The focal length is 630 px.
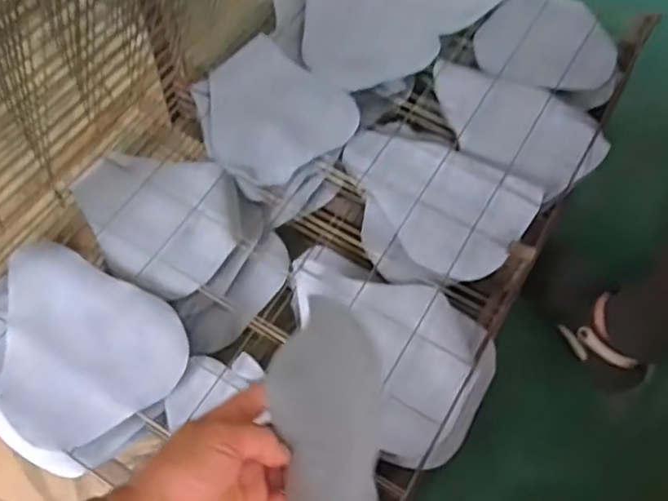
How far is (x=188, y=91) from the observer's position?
117.2 centimetres

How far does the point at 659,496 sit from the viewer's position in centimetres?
104.2

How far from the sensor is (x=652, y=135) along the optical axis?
160.4cm

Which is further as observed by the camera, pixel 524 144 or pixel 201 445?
pixel 524 144

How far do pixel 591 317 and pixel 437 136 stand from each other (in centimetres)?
40.8

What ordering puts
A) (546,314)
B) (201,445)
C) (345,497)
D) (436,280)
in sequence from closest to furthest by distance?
1. (201,445)
2. (345,497)
3. (436,280)
4. (546,314)

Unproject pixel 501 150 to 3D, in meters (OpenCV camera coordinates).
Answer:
(0.284, -0.170, 1.093)

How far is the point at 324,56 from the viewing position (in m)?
1.183

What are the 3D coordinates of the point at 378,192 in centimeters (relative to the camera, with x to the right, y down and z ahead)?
(7.3, -9.5, 103.5)

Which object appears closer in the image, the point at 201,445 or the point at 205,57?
the point at 201,445

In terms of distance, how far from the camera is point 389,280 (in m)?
1.010

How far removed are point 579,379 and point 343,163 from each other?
0.551 m

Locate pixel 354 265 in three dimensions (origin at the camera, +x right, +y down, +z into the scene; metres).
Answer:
(0.032, 0.024, 1.020)

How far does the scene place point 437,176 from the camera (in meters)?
1.062

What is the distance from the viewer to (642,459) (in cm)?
105.4

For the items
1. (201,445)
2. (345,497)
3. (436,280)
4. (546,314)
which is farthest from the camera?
(546,314)

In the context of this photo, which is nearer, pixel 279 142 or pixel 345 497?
pixel 345 497

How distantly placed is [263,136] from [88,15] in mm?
346

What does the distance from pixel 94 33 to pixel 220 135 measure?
282 millimetres

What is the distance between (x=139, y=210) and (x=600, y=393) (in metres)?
0.826

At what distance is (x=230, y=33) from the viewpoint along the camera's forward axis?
121.5 centimetres

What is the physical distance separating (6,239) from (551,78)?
974 millimetres

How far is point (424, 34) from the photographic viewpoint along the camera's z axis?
4.000 feet
